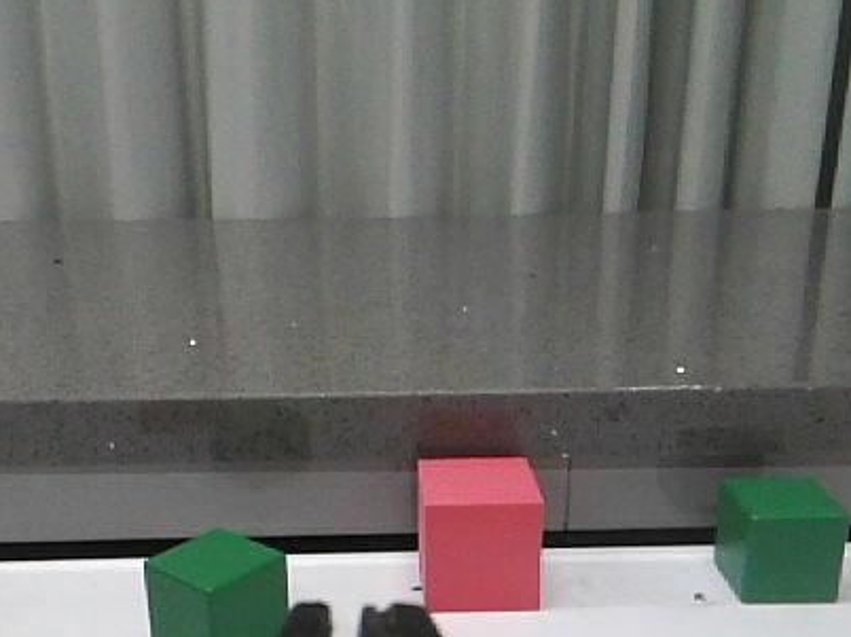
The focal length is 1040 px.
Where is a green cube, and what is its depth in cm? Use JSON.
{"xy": [221, 585], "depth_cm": 46.2}
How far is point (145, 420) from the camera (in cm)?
56.9
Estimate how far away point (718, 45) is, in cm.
110.3
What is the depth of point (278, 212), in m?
1.16
